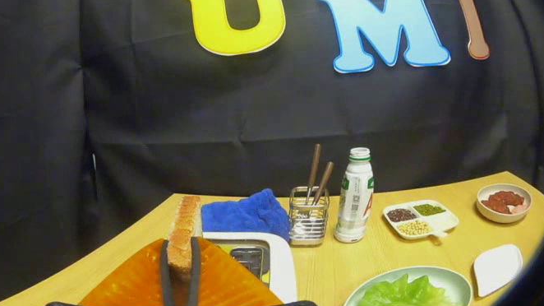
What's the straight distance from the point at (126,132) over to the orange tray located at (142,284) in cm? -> 83 centimeters
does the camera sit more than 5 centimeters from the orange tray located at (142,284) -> yes
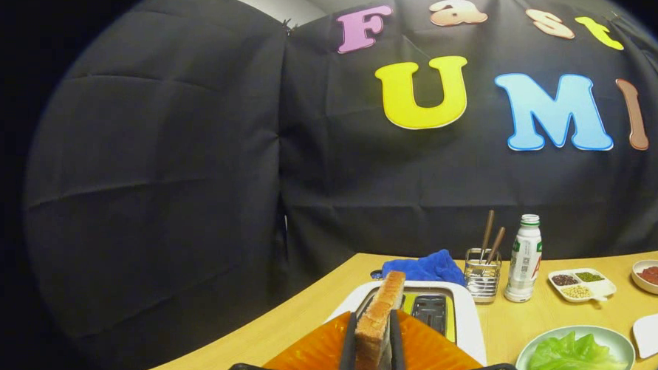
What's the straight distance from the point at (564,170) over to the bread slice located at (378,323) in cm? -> 71 centimeters
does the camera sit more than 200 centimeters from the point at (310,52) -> no
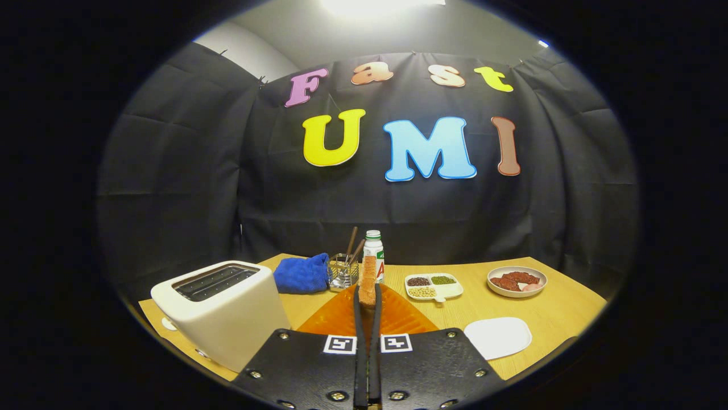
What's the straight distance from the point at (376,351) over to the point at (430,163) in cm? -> 70 centimeters
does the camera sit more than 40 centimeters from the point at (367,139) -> yes
